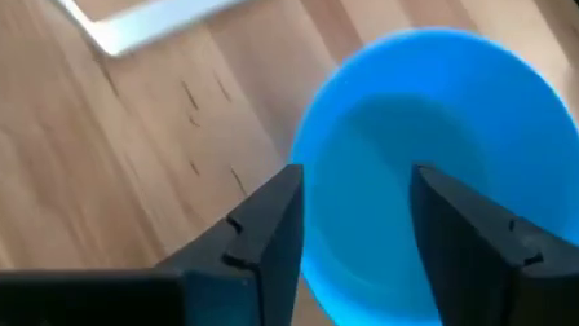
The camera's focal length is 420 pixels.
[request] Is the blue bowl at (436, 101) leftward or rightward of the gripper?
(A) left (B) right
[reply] B
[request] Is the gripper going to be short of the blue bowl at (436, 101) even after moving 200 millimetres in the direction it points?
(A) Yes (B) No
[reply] B
